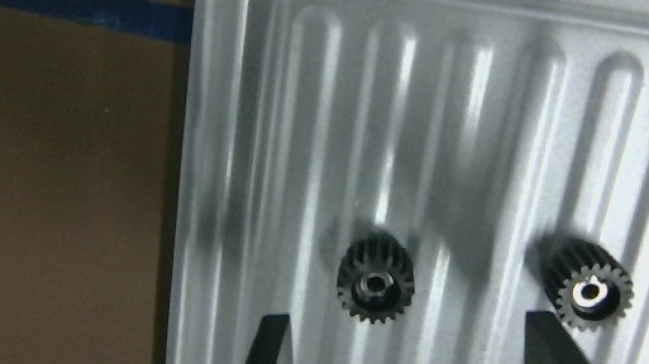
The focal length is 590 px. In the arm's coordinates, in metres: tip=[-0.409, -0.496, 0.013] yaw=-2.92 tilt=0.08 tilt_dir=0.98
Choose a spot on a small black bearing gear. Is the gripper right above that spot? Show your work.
Small black bearing gear: at (376, 272)
Spot straight below the gripper: (406, 319)
Error right in the image ≈ -0.008 m
Error up in the image ≈ 0.019 m
Image right, in the arm's axes = (cos(yaw), sin(yaw)) = (cos(-2.92), sin(-2.92)) = (-0.976, -0.220)
Image up, in the arm's axes = (-sin(yaw), cos(yaw)) = (0.220, -0.976)
Move = error right × image right + error up × image up = -0.008 × (-0.976, -0.220) + 0.019 × (0.220, -0.976) = (0.012, -0.017) m
Goal = tip + move = (-0.409, -0.496) + (0.012, -0.017) = (-0.397, -0.513) m
Distance to move = √(0.012² + (-0.017)²) = 0.021 m
Lined up (within 0.02 m)? 0.021 ≥ 0.02, so no
